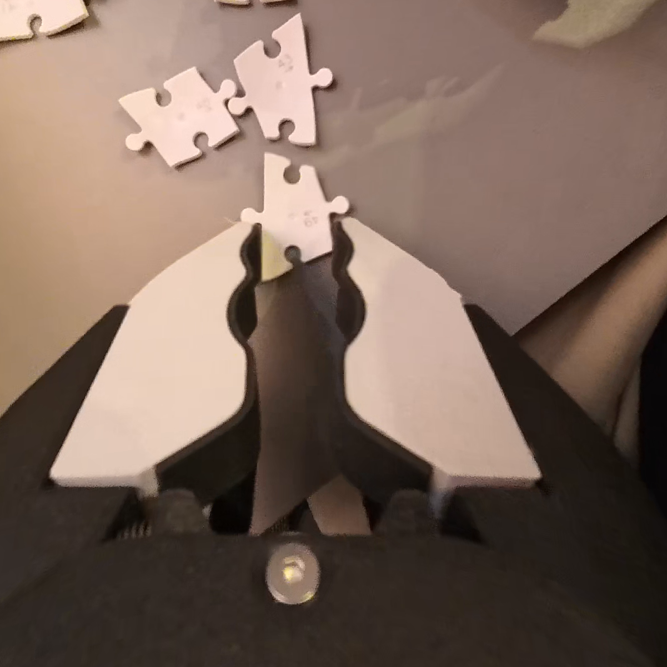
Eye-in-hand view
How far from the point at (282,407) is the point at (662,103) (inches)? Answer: I'd say 5.9 in.
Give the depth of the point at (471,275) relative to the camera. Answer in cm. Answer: About 14.5 cm.
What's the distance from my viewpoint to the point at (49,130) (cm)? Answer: About 13.6 cm.
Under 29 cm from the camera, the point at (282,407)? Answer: yes
